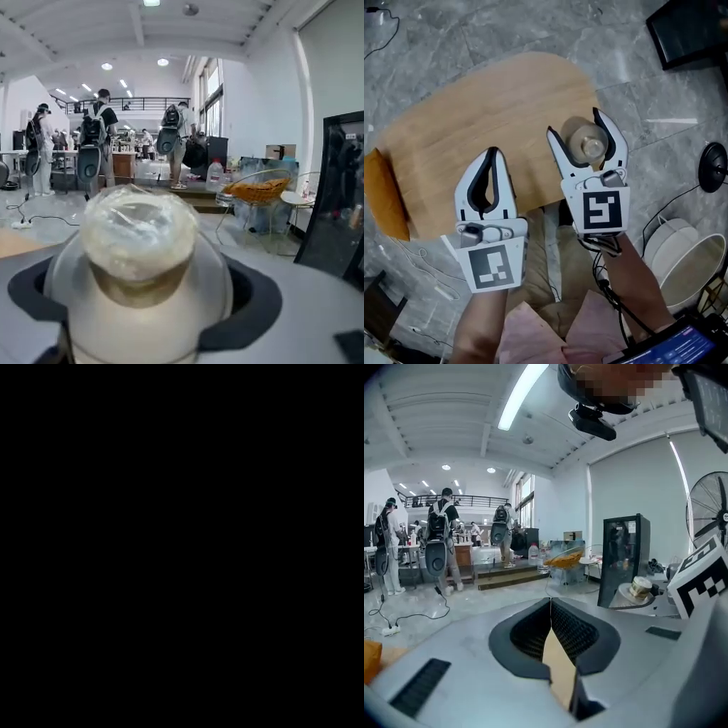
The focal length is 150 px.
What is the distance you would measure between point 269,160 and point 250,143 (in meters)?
1.23

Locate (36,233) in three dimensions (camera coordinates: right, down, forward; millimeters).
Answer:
(-1308, 526, 900)

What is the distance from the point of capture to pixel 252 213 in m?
1.58

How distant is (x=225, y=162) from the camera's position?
2784 mm

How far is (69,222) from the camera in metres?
1.24

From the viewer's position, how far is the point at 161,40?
1823 millimetres

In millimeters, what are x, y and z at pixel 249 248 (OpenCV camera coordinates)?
(627, 595, 1291)

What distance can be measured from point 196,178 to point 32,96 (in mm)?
5418

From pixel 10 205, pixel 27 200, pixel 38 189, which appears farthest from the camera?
pixel 38 189

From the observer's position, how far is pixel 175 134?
6.846 feet

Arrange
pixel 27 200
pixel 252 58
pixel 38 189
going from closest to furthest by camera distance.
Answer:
pixel 27 200, pixel 38 189, pixel 252 58

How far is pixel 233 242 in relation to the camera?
1378mm

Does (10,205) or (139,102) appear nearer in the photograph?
(10,205)

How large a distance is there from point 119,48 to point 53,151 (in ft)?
6.99

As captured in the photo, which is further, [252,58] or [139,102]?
[139,102]

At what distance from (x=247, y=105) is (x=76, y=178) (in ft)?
11.43

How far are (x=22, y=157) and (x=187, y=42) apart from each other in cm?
380.4

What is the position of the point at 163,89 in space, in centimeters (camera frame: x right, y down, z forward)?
(-56.6, -372.9, 523.8)

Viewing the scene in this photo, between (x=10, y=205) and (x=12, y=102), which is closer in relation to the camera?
(x=10, y=205)

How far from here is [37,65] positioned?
1.42m

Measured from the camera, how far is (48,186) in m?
1.72

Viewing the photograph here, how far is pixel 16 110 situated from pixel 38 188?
9.949 ft

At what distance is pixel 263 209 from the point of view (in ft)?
5.01
